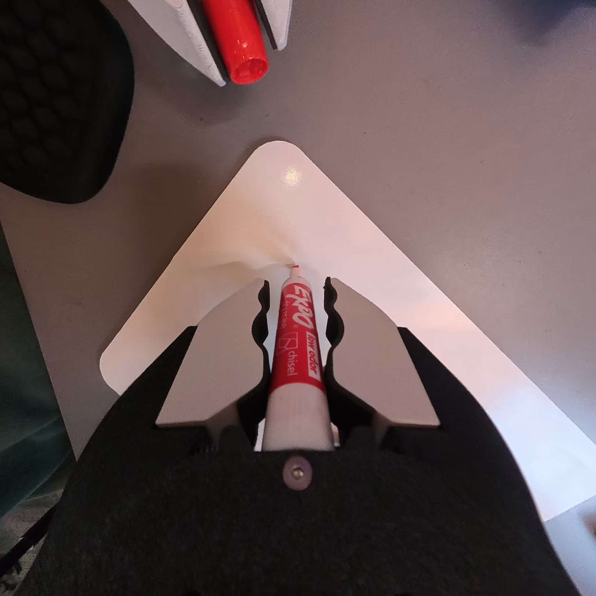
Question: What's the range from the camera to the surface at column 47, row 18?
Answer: 13.7 cm

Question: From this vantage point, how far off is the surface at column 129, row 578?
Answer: 3.8 cm

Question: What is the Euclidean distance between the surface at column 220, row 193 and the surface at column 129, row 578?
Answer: 16.9 cm

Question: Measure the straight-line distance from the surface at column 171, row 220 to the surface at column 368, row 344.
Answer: 15.6 cm

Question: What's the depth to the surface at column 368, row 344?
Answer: 8.6 cm

